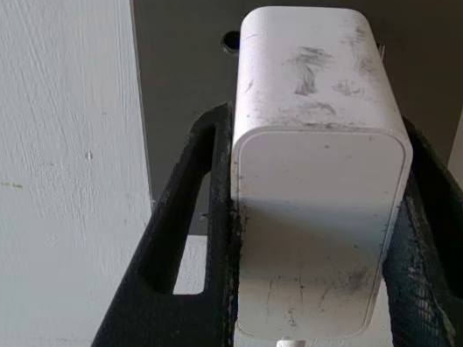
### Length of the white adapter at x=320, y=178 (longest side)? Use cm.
7.2

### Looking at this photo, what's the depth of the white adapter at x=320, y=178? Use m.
0.099

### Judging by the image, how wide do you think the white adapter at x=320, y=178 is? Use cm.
3.0

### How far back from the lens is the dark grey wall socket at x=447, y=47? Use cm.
15.0

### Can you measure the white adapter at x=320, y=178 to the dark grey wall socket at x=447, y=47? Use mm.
72

